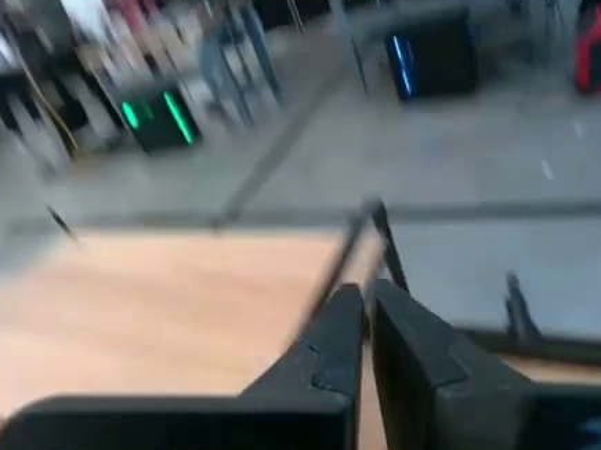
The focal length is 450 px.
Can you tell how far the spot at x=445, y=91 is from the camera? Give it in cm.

236.9 centimetres

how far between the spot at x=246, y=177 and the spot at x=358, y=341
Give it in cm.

231.8 centimetres

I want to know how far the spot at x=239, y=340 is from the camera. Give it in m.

0.284 metres

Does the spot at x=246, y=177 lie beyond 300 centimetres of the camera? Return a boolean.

False

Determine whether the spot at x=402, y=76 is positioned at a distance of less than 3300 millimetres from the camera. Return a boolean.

True

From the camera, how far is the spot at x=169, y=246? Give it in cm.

40.6 centimetres

